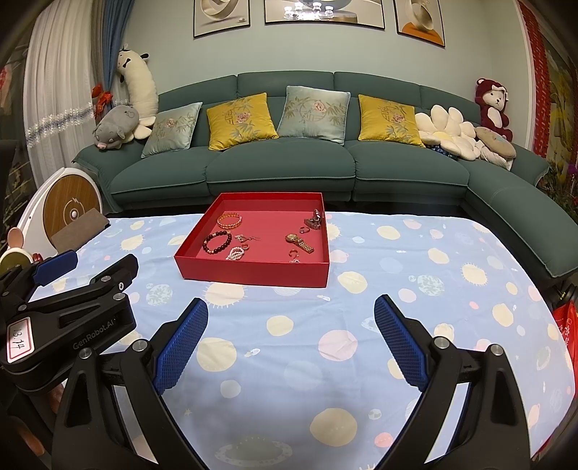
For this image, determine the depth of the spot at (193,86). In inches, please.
52.6 in.
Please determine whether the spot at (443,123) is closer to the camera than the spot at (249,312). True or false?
False.
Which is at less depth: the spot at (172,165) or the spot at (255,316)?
The spot at (255,316).
